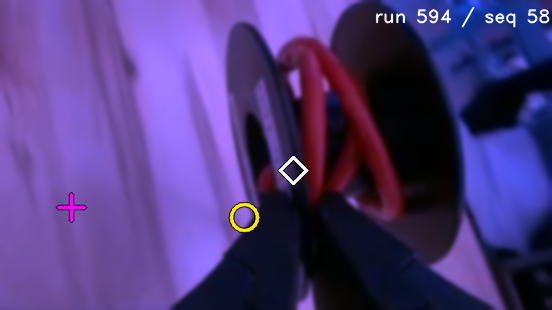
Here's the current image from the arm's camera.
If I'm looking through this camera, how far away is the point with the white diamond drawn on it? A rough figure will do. 101 mm
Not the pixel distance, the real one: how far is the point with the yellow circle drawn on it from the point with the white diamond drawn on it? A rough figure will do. 92 mm
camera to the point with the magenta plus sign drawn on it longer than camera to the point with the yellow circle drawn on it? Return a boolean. False
